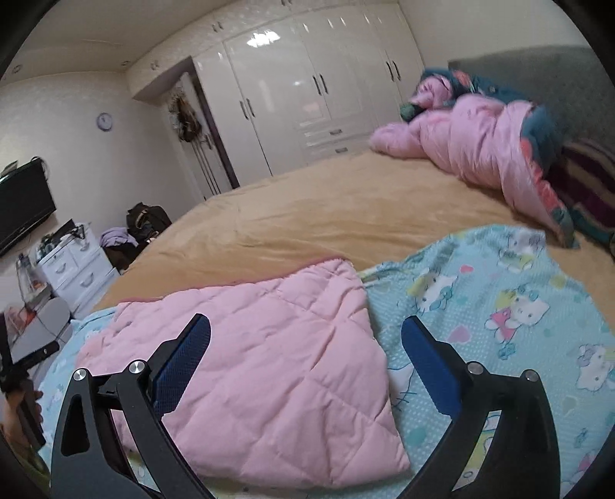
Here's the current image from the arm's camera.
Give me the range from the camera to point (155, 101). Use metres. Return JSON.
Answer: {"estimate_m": 2.37}
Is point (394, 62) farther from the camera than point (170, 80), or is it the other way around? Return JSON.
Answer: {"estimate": "point (170, 80)"}
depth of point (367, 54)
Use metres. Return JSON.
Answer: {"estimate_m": 1.73}
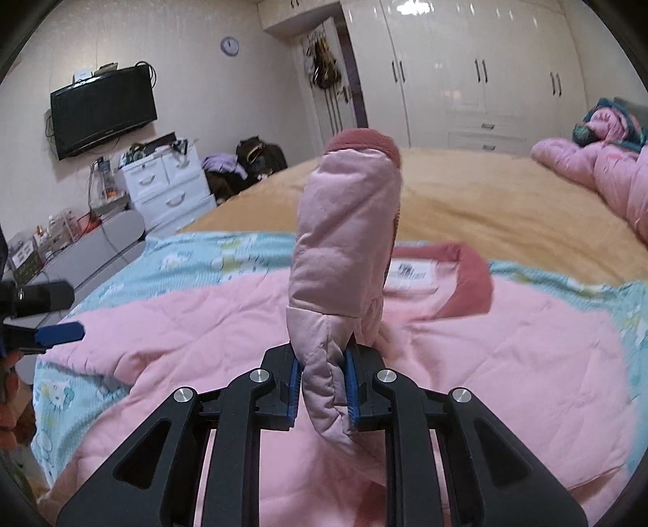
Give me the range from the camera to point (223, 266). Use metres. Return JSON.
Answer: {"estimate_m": 0.45}
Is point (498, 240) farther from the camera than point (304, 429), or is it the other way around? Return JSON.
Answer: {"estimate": "point (498, 240)"}
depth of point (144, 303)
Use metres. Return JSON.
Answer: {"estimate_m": 0.35}
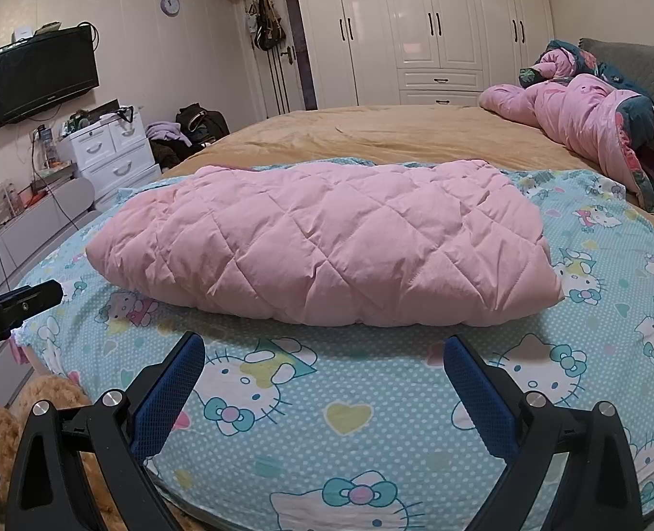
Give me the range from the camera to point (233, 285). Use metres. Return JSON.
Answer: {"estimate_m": 0.28}
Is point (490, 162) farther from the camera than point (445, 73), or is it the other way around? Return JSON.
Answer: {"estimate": "point (445, 73)"}
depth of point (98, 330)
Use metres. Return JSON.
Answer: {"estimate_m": 0.32}
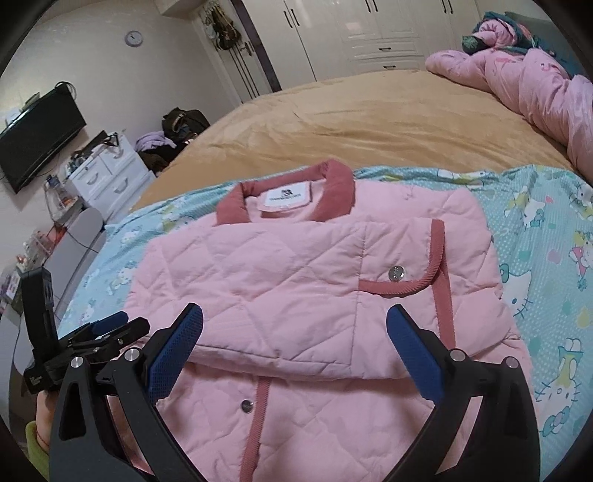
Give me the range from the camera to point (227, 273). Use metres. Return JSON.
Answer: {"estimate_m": 0.23}
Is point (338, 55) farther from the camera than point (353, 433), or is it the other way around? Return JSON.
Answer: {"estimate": "point (338, 55)"}
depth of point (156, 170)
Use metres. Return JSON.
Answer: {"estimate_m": 1.46}
